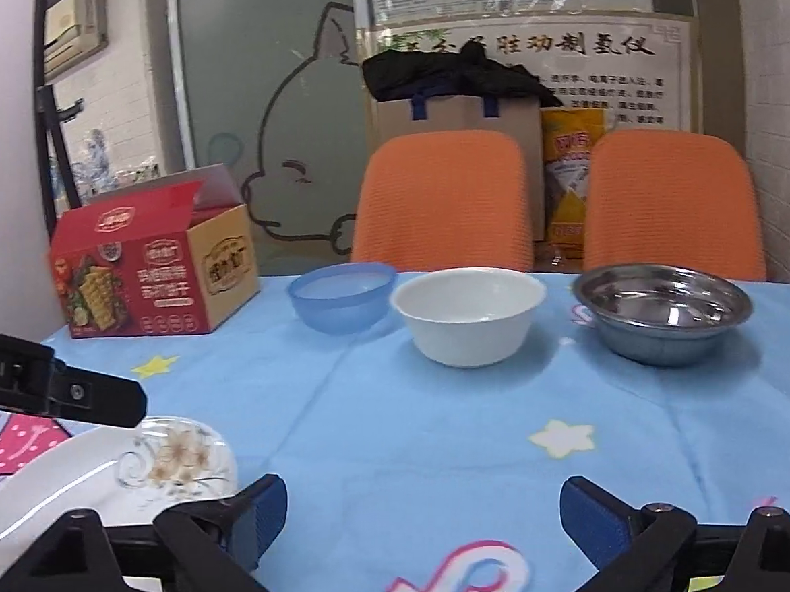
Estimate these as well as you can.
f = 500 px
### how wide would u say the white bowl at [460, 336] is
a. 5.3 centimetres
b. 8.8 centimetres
b. 8.8 centimetres

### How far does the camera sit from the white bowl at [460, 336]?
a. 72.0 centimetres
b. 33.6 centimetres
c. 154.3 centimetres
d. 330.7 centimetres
b. 33.6 centimetres

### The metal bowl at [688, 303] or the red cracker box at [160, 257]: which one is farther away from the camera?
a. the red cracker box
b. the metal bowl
a. the red cracker box

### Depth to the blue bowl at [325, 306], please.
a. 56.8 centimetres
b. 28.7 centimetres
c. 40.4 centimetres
c. 40.4 centimetres

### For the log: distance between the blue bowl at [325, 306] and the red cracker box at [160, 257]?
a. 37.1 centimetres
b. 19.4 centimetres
b. 19.4 centimetres

